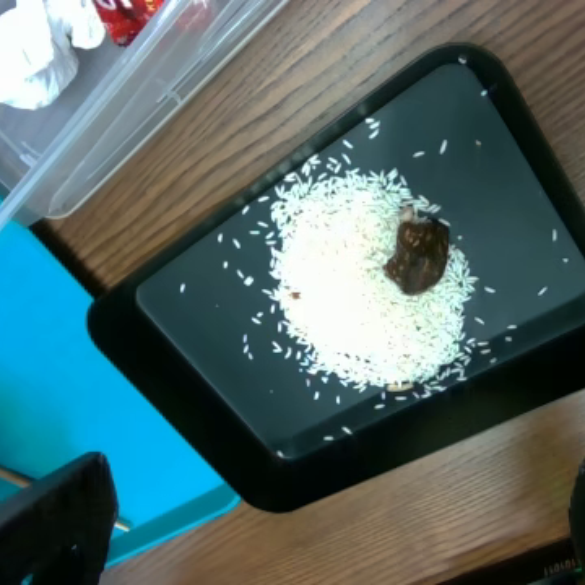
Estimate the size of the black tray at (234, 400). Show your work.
Actual span ≈ 27.5 cm
Edges: (163, 413), (569, 187)
Span in pixels = √((569 − 163)² + (413 − 187)²) = 465 px
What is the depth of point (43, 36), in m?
0.243
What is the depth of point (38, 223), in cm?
33.7
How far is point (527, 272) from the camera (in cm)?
29.6
